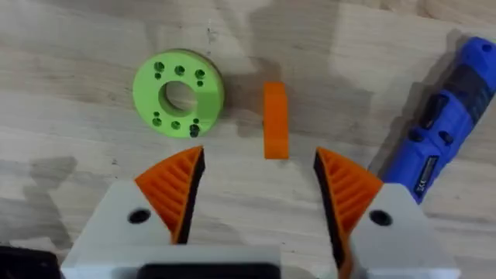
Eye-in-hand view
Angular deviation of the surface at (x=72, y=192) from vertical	90°
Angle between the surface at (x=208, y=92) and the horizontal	2°
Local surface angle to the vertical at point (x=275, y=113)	33°
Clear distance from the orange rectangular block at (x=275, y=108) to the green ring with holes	3.9 cm
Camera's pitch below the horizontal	63°
